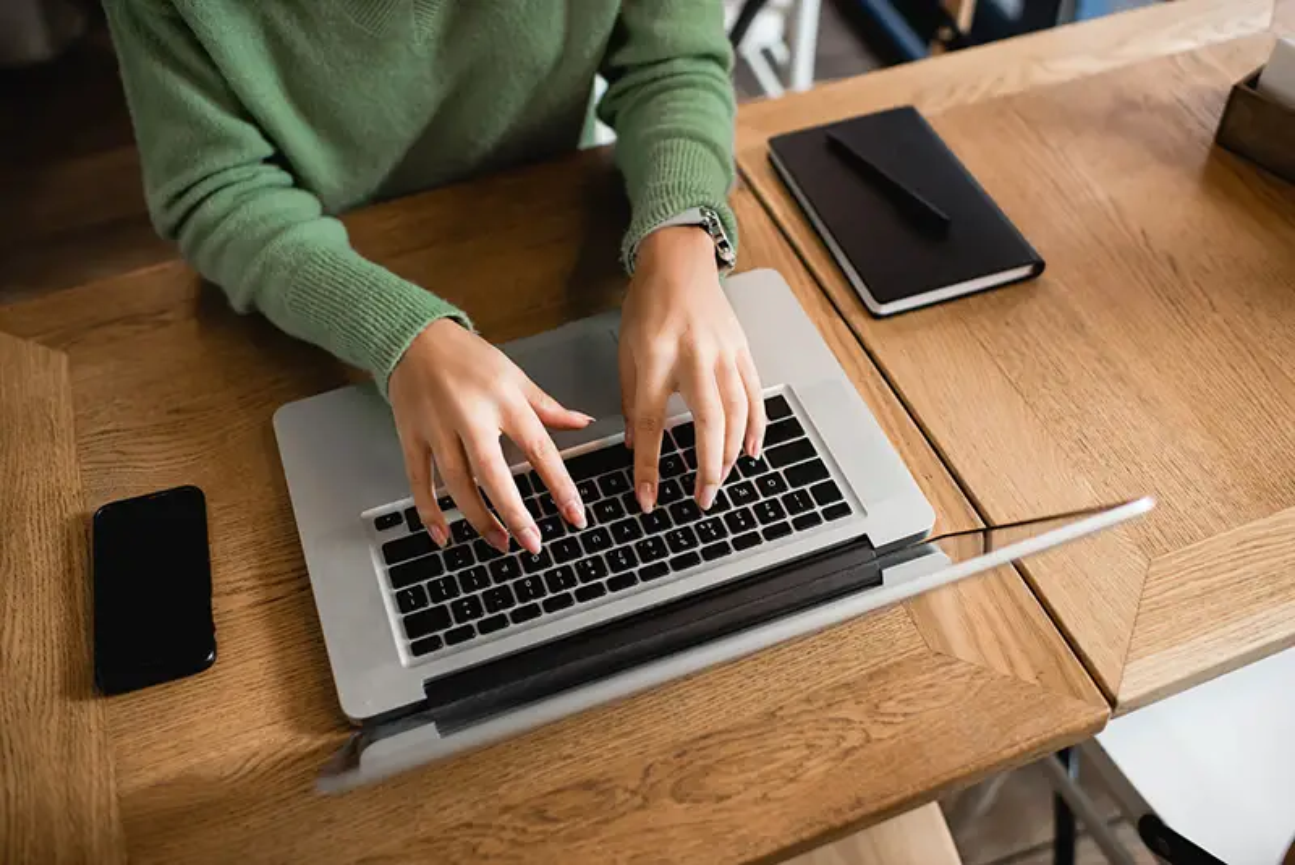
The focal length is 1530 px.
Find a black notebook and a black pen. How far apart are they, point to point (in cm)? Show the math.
Black notebook: pixel (889, 224), depth: about 100.2 cm
Black pen: pixel (894, 188), depth: about 101.6 cm
Gap in the image plane: about 2.6 cm
Depth gap = 101.6 - 100.2 = 1.4 cm
Straight-line distance = sqrt(gap in the image plane^2 + depth gap^2) = sqrt(2.6^2 + 1.4^2) = 3.0 cm
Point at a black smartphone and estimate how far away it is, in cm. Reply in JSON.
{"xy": [151, 590], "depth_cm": 84.9}
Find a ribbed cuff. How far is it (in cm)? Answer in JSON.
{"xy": [360, 310], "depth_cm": 89.4}
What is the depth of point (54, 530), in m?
0.88
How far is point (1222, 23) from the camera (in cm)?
115.1
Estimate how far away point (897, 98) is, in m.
1.11
